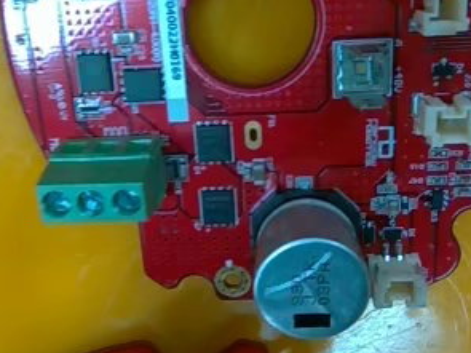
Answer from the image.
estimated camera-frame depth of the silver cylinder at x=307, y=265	8.5 cm.
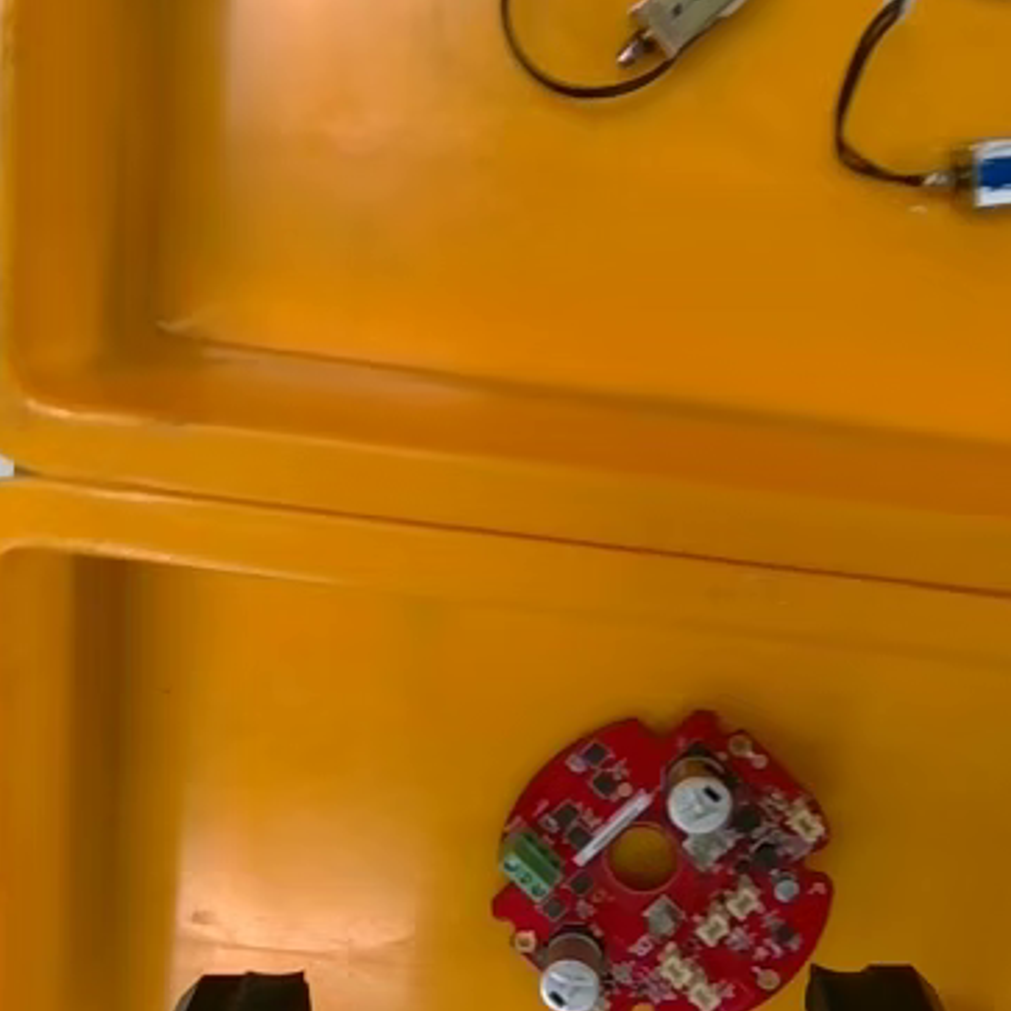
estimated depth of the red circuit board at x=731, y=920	30.2 cm.
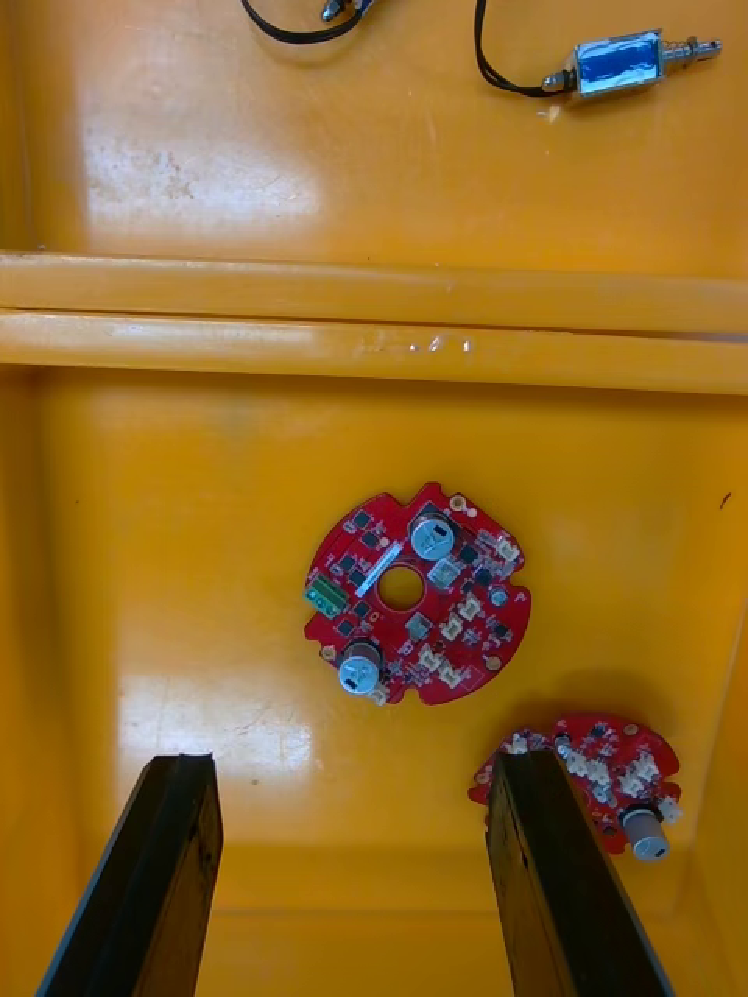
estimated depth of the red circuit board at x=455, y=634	24.7 cm.
